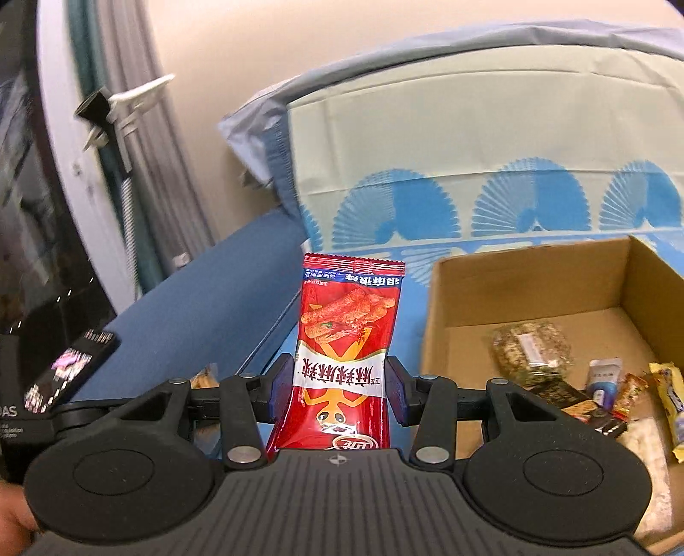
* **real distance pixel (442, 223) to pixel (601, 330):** 389 mm.
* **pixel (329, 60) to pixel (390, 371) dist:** 849 mm.
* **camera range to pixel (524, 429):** 60 mm.
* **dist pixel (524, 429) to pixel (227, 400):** 76 mm.
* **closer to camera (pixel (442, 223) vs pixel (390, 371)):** Pixel (390, 371).
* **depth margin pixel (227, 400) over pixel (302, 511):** 37 mm.
